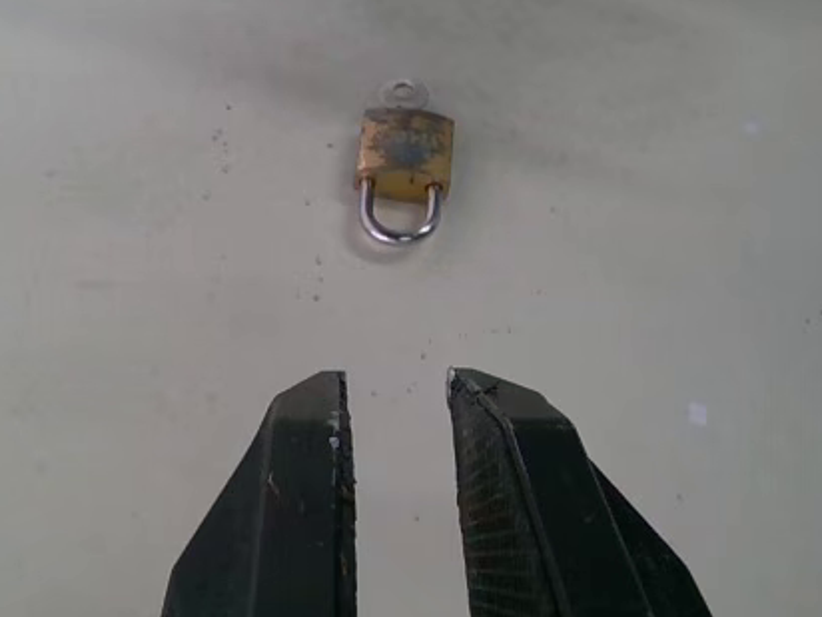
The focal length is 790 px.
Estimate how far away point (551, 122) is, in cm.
20.9
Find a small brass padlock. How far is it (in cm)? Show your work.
Location: (406, 142)
Endpoints: (356, 172), (449, 178)
Size in the image = √((449 − 356)² + (178 − 172)²) = 93 px
Physical size ≈ 2.2 cm
Distance from the camera = focal length × physical size / size in the image = 790 × 2.2 / 93 = 18.7 cm
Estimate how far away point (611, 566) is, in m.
0.063
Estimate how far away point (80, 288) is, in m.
0.177
